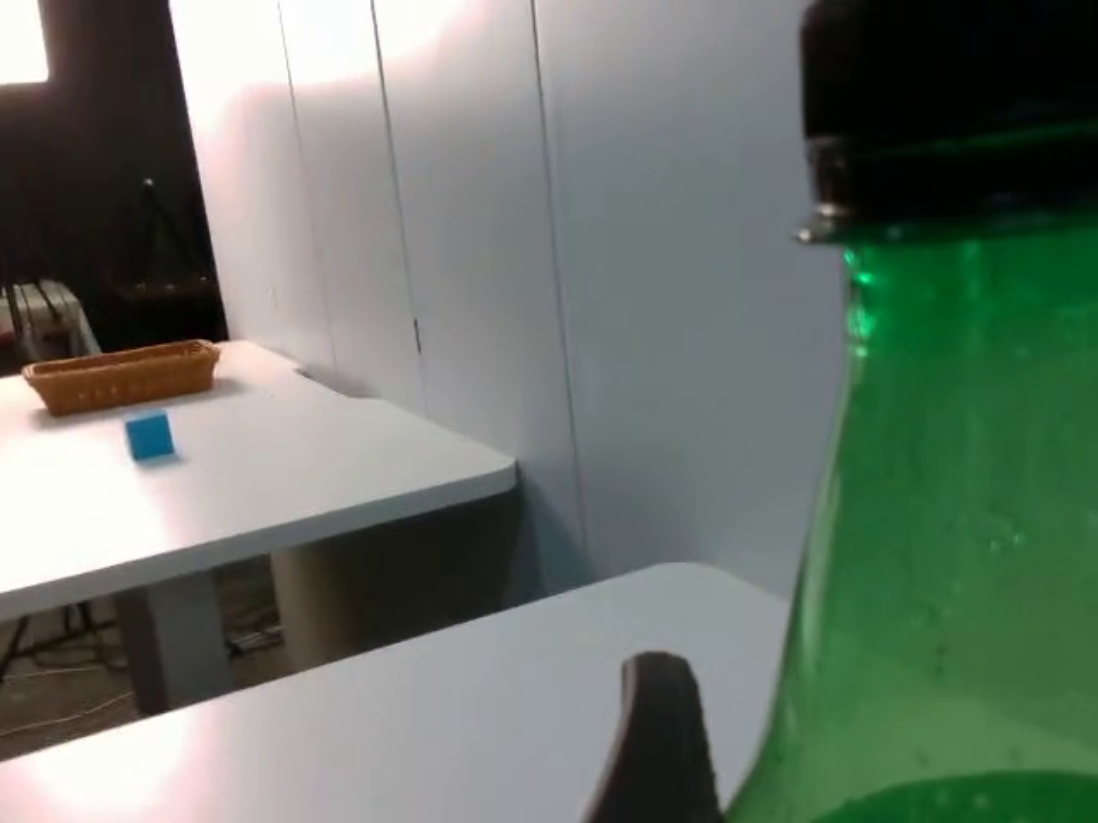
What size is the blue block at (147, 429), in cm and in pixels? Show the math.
Physical span ≈ 5.4 cm
Endpoints: (145, 414), (153, 456)
Span in pixels = √((153 - 145)² + (456 - 414)²) = 43 px
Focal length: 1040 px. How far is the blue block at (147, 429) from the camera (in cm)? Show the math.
Depth = focal length · physical span / span in pixels = 1040 · 5.4 / 43 = 130.6 cm
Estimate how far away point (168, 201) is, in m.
4.537
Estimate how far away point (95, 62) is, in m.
4.310
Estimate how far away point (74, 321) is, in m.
3.773
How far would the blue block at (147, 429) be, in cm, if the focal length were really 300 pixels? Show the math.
Depth = focal length · physical span / span in pixels = 300 · 5.4 / 43 = 37.7 cm
